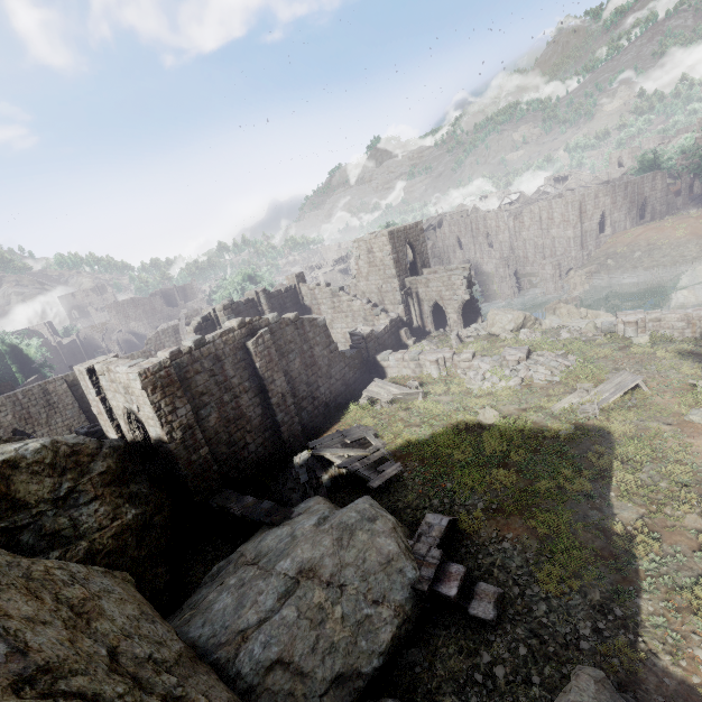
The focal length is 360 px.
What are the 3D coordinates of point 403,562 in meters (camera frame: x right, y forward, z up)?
(1.36, 9.46, -5.55)

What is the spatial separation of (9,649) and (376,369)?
864 inches

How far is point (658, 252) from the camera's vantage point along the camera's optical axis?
130 feet

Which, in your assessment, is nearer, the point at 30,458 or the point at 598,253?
the point at 30,458

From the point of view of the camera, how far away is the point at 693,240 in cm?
3847

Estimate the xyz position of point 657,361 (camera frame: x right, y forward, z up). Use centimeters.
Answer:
(1432, 1682, -49)

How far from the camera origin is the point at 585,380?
55.0ft

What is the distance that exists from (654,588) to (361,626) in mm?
6717

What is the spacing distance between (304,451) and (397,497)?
18.3 ft

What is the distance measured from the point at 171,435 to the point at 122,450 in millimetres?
1594

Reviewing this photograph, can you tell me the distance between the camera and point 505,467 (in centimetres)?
1335

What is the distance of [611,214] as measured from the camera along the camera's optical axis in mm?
46573

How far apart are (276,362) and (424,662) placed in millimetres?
12952

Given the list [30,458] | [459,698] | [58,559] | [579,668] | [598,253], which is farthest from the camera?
[598,253]

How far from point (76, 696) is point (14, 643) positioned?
4.16 feet

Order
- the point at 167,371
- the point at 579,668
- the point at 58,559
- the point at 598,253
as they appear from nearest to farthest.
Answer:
the point at 579,668, the point at 58,559, the point at 167,371, the point at 598,253

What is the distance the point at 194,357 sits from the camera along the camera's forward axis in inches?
585

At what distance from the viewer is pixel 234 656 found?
27.0ft

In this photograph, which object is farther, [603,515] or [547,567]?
[603,515]

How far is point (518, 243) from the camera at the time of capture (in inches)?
2123

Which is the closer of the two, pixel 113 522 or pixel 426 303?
pixel 113 522

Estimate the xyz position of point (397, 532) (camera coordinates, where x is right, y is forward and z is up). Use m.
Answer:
(1.34, 10.41, -5.23)

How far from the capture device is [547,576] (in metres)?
9.07
